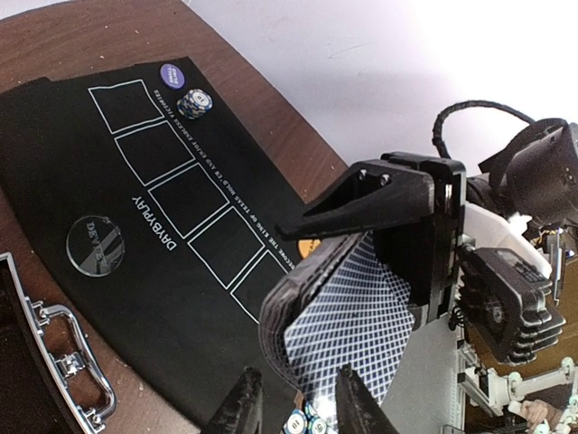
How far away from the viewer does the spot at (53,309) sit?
18.9 cm
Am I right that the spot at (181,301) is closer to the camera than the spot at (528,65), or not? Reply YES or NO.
YES
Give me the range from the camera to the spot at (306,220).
15.1 cm
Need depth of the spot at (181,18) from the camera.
50.9 cm
